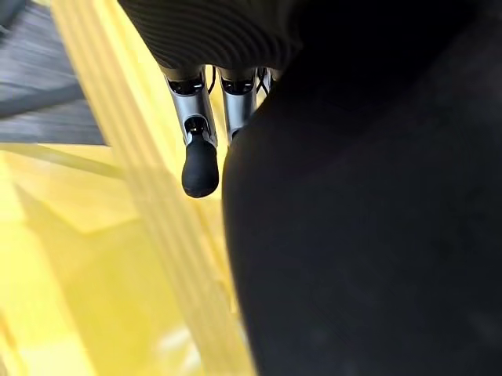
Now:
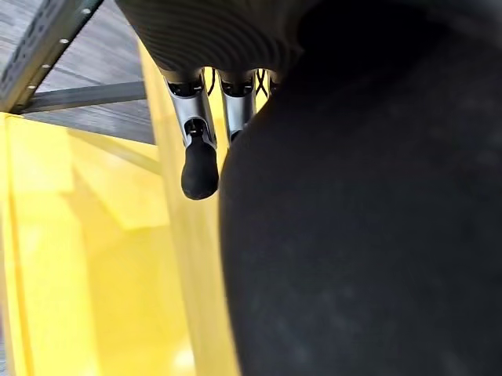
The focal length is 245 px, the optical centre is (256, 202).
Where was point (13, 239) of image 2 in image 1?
out of view
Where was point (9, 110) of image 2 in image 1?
out of view
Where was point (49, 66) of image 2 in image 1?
out of view
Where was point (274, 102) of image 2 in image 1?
on the gripper
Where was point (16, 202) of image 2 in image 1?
out of view
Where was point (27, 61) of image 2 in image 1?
out of view
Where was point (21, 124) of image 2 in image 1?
out of view
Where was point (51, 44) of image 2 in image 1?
out of view
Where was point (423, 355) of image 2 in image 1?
on the gripper
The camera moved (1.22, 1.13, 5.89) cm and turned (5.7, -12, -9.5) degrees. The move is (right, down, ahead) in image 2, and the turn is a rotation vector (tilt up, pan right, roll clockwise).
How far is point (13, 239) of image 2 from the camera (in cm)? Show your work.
Same point in image 1: out of view, so can't triangulate
Depth by eye: about 34.9 cm
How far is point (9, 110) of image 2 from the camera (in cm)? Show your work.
Same point in image 1: out of view, so can't triangulate
Depth by eye: about 37.6 cm
